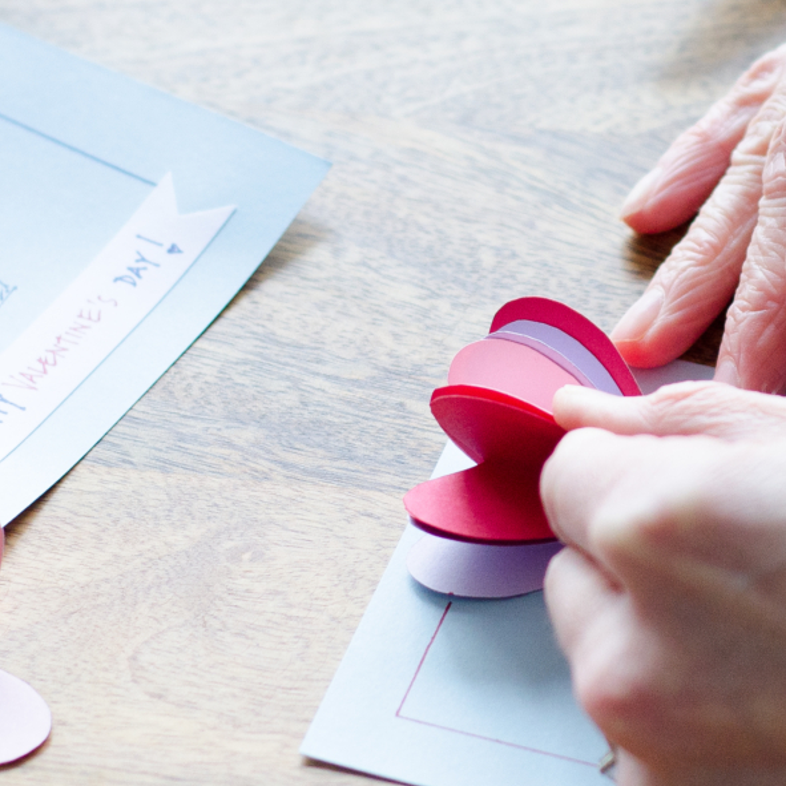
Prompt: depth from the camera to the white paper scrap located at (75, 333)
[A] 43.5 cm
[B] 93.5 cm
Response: [A]

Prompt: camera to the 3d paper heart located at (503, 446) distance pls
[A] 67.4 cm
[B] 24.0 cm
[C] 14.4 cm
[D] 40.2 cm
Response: [D]

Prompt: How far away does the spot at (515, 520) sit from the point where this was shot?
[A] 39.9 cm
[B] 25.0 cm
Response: [A]

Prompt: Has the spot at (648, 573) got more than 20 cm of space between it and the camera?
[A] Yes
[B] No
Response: [A]

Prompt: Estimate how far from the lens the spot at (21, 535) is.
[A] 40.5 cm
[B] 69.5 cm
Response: [A]

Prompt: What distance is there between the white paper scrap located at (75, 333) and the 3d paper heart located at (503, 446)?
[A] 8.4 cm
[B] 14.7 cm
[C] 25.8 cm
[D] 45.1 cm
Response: [A]

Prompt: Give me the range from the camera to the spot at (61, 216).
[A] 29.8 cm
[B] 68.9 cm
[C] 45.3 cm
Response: [C]

